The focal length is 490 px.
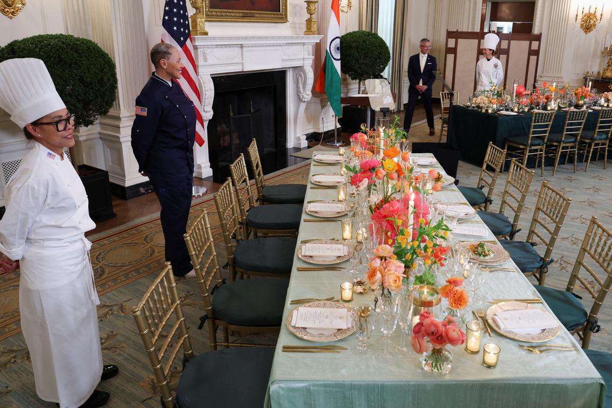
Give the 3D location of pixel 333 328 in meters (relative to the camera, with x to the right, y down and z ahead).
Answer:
(0.11, 0.49, 1.89)

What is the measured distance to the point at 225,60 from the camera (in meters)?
6.13

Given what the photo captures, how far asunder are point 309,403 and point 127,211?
406cm

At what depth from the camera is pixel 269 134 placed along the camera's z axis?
7719 mm

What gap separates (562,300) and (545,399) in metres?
1.11

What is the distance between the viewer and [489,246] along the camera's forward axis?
102 inches

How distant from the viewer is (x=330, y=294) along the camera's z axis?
7.06ft

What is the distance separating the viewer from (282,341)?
1.85 metres

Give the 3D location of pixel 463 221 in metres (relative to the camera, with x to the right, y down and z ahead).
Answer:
(0.97, 0.10, 2.99)

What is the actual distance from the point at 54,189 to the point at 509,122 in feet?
19.9

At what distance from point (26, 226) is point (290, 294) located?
1152mm

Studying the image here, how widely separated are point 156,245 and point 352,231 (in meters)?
2.35

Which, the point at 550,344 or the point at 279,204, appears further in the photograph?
the point at 279,204

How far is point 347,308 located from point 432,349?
44 centimetres

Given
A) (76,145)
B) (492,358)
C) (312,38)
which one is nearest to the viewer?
(492,358)

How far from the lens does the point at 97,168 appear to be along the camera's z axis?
520cm

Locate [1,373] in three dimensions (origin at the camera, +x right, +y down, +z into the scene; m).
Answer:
(-1.73, 0.96, 2.76)

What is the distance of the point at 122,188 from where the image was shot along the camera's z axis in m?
5.52

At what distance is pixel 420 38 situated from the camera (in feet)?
40.3

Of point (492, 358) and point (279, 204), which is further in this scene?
point (279, 204)

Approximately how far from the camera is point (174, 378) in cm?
271

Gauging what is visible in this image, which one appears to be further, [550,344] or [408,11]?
[408,11]

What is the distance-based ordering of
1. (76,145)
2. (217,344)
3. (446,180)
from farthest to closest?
(76,145) > (446,180) > (217,344)
